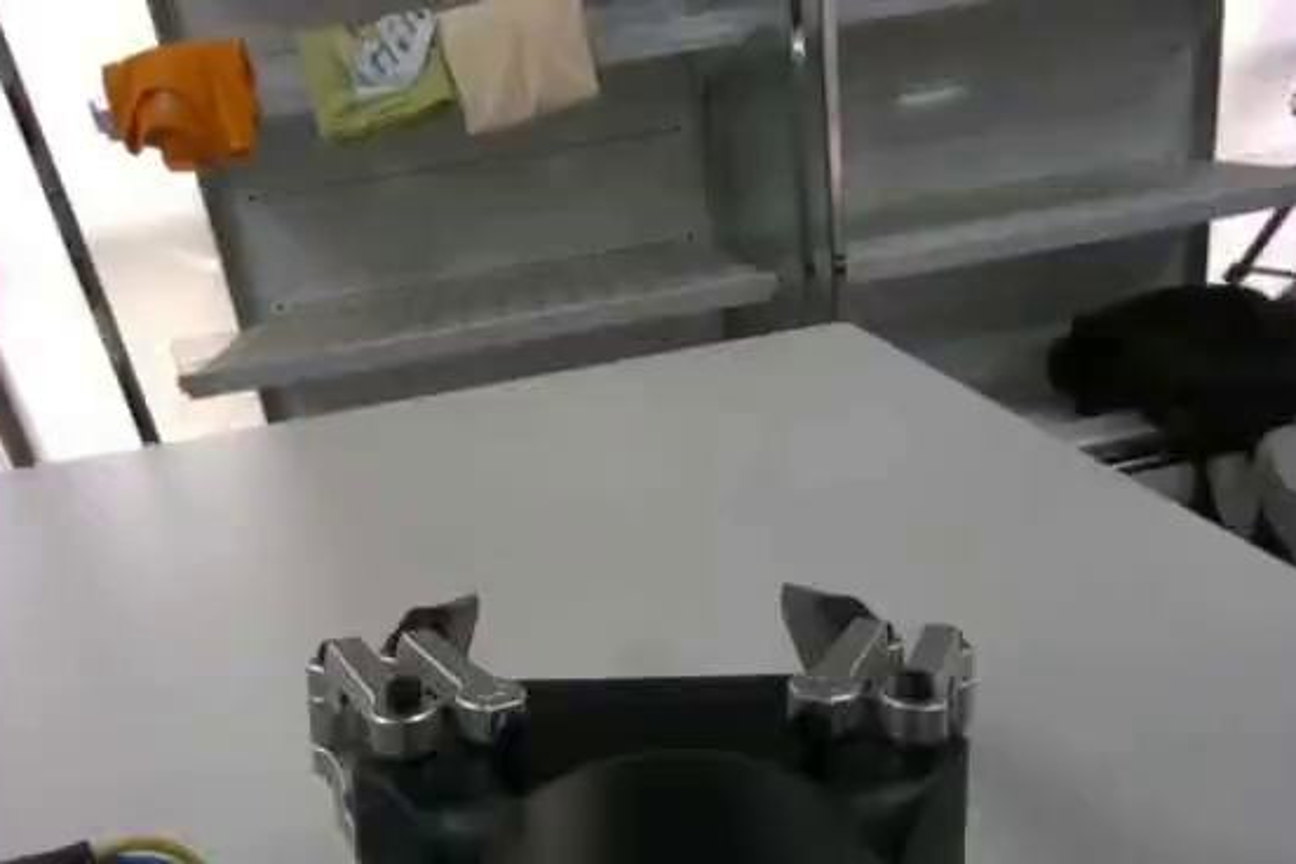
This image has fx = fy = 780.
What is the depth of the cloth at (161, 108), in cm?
104.4
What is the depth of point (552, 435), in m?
0.53
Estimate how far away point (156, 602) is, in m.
0.39
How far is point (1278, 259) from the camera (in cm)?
169.8
